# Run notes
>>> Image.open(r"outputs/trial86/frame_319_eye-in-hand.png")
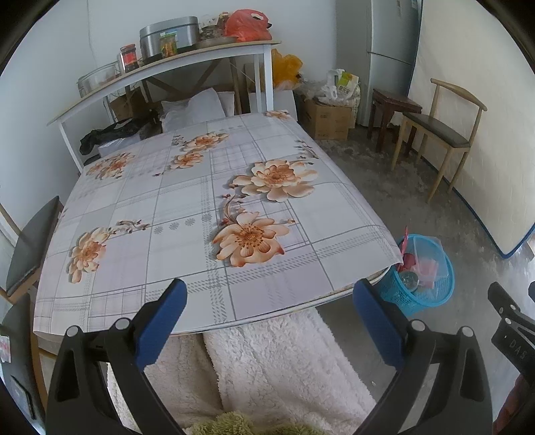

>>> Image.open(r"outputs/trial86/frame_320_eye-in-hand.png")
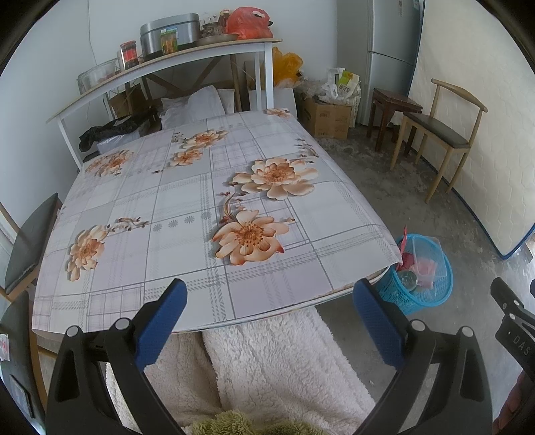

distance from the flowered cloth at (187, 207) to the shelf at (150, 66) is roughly 72.0 centimeters
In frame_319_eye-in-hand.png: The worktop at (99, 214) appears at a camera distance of 29.0 centimeters.
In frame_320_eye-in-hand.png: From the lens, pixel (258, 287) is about 19.3 centimeters away.
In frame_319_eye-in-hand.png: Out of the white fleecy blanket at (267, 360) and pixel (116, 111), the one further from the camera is pixel (116, 111).
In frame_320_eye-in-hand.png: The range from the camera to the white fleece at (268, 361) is 16.5 centimeters.
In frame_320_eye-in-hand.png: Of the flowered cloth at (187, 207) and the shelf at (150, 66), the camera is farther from the shelf.
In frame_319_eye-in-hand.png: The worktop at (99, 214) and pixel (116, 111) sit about 144.0 centimeters from each other.
